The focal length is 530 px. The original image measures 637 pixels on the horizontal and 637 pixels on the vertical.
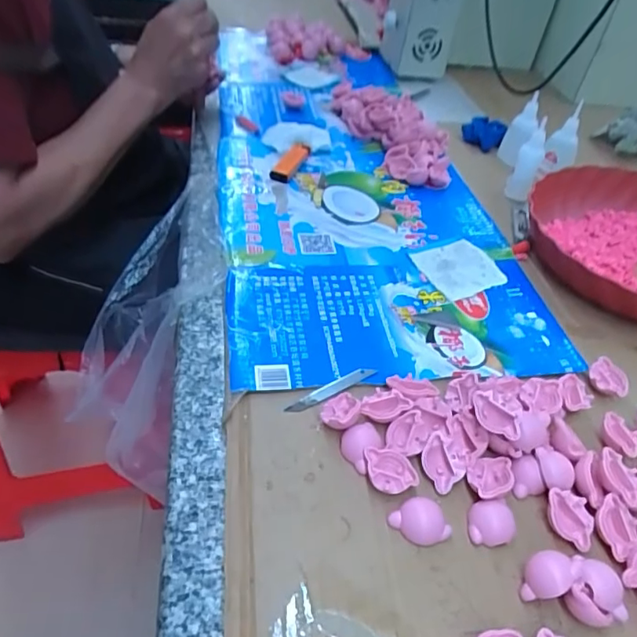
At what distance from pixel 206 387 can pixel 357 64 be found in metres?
0.717

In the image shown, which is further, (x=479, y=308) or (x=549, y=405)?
(x=479, y=308)

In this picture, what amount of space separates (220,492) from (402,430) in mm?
131

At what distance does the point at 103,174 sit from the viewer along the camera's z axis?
0.600m

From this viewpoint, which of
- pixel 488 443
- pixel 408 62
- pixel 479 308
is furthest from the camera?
pixel 408 62

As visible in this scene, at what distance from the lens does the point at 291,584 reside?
0.298 m

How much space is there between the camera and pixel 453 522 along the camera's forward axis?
1.089 feet

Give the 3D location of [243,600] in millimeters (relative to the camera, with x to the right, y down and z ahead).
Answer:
(-41, 155, 289)

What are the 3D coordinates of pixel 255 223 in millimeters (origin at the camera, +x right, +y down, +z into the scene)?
(-65, -98, 542)

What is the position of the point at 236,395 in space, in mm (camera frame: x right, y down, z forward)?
(-60, 56, 384)

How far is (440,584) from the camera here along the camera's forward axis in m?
0.307

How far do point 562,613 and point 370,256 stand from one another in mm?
326

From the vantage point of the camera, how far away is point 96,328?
0.557m

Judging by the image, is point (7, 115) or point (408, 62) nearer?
point (7, 115)

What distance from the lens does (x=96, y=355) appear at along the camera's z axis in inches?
21.77

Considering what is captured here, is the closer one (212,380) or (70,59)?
(212,380)

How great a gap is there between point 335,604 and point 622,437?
0.239 meters

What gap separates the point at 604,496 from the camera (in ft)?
1.115

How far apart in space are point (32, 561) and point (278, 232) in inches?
44.05

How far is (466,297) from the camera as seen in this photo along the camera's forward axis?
483mm

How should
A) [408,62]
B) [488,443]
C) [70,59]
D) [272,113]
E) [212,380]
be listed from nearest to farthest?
[488,443], [212,380], [70,59], [272,113], [408,62]

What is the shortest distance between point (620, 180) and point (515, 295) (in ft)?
0.788

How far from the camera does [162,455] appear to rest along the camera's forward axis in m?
0.588
